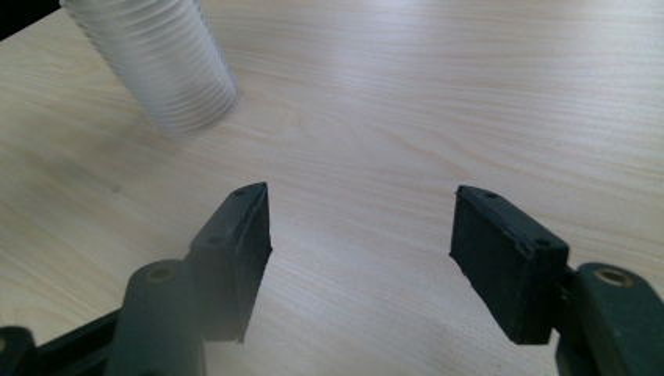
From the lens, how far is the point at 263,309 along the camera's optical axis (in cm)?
15.7

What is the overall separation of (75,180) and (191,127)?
0.296 feet

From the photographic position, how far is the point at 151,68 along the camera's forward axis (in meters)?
0.21

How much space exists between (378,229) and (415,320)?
0.05 meters

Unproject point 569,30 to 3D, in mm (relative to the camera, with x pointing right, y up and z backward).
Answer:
(173, 114, -245)

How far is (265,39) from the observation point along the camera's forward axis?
31.8 cm

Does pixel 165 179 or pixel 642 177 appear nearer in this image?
pixel 642 177

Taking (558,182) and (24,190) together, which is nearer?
(558,182)

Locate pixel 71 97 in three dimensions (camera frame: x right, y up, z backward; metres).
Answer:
(-0.244, 0.084, -0.317)

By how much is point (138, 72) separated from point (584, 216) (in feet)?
0.84

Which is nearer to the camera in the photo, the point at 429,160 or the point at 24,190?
the point at 429,160

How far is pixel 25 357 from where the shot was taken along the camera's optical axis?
0.172ft

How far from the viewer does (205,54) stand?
0.742 ft

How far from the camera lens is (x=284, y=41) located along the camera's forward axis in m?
0.31

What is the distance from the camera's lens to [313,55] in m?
0.28

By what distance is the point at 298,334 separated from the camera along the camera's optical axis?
147mm

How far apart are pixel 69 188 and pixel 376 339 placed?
9.08 inches
